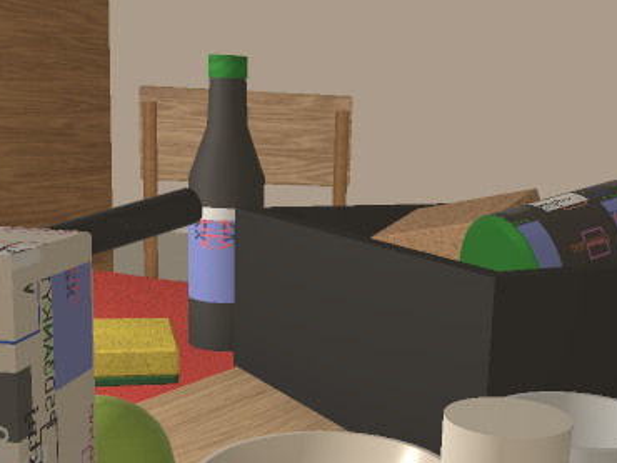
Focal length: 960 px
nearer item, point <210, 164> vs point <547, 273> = Point <547, 273>.
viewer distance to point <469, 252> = 56.3 centimetres.
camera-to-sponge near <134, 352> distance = 67.7 centimetres.
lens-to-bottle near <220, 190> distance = 76.1 centimetres.
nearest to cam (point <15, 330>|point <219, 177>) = Point <15, 330>.
